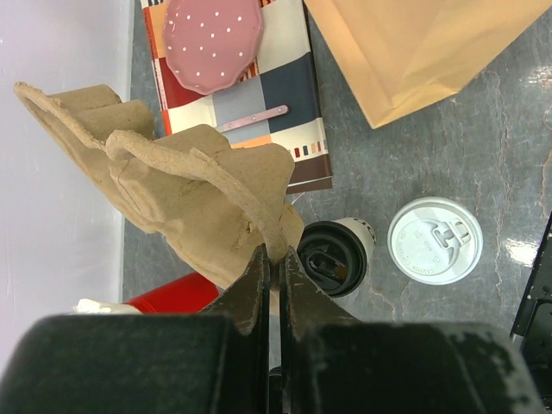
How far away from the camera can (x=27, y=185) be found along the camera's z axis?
57.7cm

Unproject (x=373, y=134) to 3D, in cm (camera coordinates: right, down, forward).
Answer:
(12.3, -9.7, 44.9)

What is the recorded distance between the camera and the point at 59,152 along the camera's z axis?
610mm

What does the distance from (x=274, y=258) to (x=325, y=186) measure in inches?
14.79

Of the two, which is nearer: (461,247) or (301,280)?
(301,280)

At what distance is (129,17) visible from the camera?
2.098 ft

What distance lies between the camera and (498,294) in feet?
1.32

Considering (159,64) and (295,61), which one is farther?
(159,64)

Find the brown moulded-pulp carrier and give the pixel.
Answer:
(190,185)

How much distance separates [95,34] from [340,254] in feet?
1.98

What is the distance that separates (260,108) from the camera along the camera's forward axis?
0.52m

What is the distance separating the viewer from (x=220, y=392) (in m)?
0.03

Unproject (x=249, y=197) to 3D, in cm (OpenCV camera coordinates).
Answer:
(-1.1, -0.4, 11.6)

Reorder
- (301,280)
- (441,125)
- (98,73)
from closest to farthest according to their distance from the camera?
(301,280), (441,125), (98,73)

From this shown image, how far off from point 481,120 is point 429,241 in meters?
0.17

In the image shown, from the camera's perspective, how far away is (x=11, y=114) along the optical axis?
1.756 feet

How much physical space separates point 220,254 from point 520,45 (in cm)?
39.8

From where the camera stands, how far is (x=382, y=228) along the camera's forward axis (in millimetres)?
461

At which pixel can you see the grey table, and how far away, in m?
[482, 146], 0.391 m
